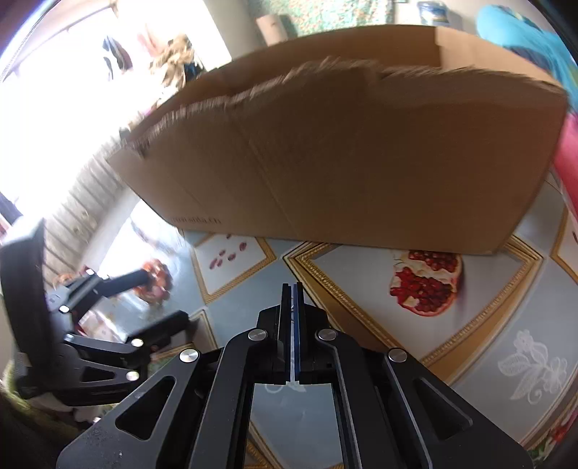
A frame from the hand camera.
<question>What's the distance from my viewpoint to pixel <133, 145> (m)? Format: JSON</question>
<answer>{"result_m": 0.106}</answer>
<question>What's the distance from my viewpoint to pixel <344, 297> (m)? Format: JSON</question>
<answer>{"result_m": 0.128}</answer>
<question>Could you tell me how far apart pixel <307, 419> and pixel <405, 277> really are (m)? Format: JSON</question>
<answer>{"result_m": 0.101}</answer>
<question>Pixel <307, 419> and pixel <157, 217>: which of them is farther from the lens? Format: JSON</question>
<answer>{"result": "pixel <157, 217>"}</answer>
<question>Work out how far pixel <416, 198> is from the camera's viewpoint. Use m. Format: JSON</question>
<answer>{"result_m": 0.089}</answer>
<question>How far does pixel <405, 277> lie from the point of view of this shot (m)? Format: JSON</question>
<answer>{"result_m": 0.121}</answer>
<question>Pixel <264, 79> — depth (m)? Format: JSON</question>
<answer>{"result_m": 0.249}</answer>
